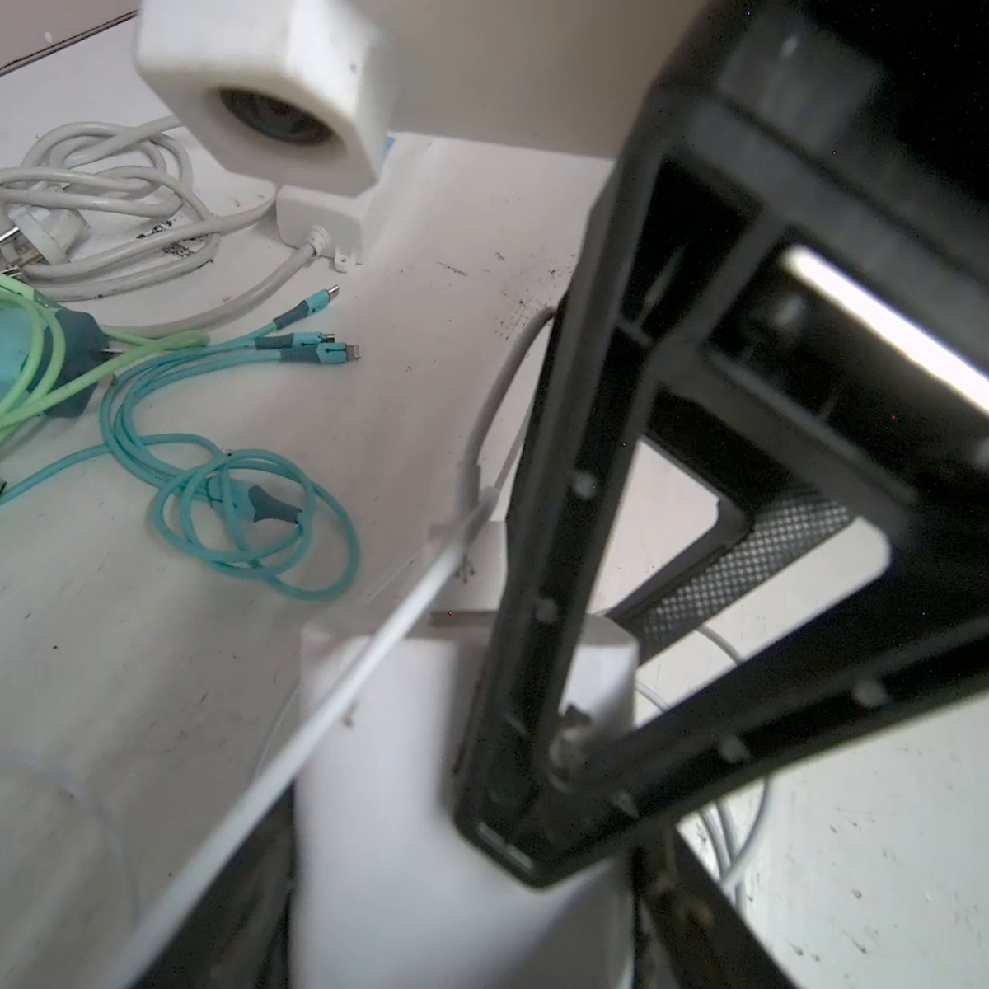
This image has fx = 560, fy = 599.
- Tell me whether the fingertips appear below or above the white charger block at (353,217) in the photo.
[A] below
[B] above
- A
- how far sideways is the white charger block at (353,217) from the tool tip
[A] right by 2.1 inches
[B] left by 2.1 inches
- B
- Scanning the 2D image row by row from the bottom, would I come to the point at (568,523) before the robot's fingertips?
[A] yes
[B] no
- B
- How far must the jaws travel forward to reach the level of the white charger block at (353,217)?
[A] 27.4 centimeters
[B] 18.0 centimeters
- A
